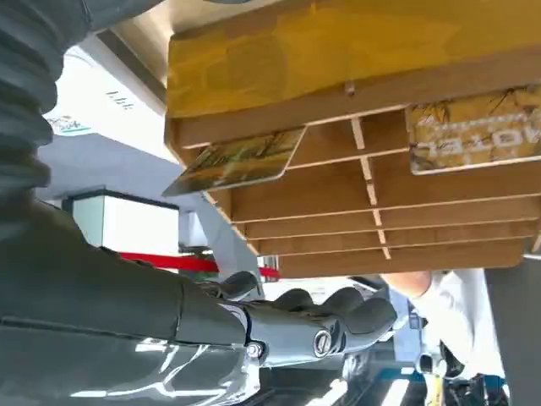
range the surface at 195,172 to the surface at 353,126 (m) ... 0.077
distance from camera to the surface at 353,126 (m) ... 0.173
the surface at 359,134 / the surface at 452,244 distance (m) ... 0.138
